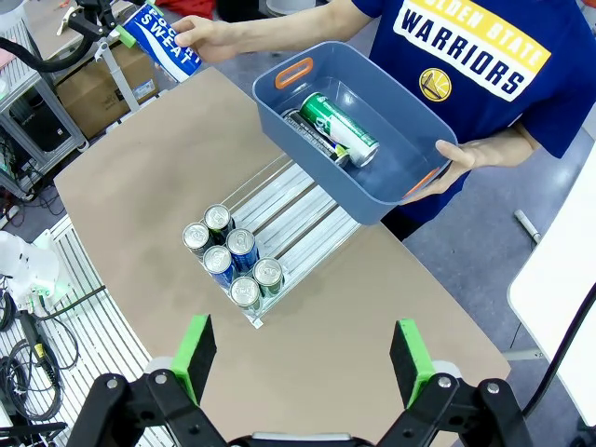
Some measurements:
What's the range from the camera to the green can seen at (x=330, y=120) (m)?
0.489 m from the camera.

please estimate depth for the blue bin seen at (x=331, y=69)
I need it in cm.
Looks like 55.3 cm.

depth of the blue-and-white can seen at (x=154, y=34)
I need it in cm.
About 39.2 cm.

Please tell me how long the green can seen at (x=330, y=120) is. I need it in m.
My estimate is 0.138 m.

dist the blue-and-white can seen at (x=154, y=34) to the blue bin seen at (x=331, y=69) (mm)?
Somewhere around 312 mm.

